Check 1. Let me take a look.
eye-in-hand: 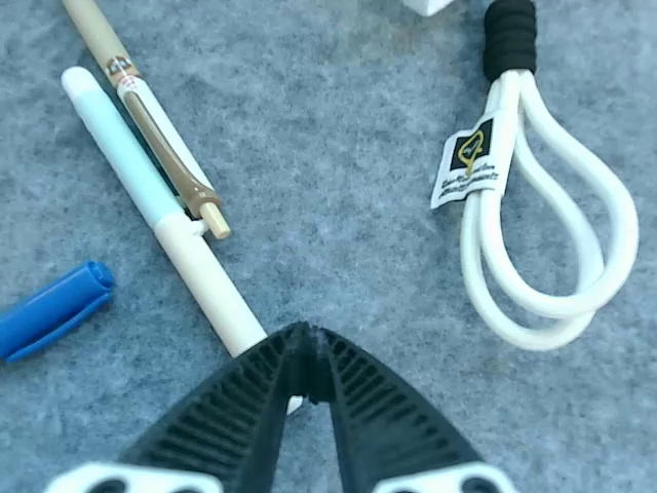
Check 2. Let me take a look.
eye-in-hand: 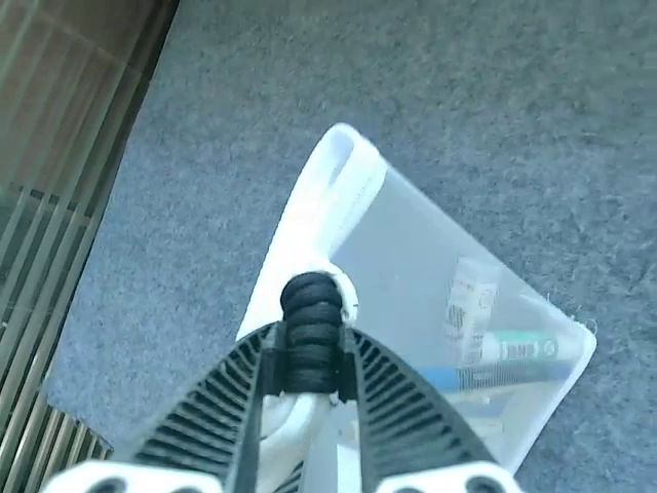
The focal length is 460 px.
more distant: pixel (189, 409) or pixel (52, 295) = Pixel (52, 295).
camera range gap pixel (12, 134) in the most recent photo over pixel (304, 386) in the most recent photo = 448 mm.
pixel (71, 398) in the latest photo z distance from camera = 535 mm.
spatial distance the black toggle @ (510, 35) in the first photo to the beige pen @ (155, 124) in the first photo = 117 mm.
